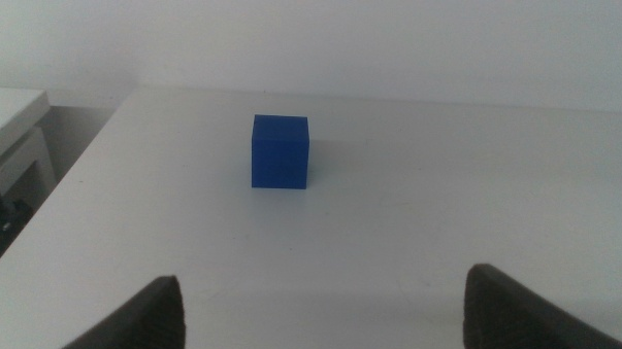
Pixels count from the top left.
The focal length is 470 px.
Q1. Sideways adjustment for the blue cube at 281,151, in centimeters?
A1. Around 3.2 centimetres left.

Q2. Give me the depth of the blue cube at 281,151. Give it in centimeters.
A2. That's 41.4 centimetres.

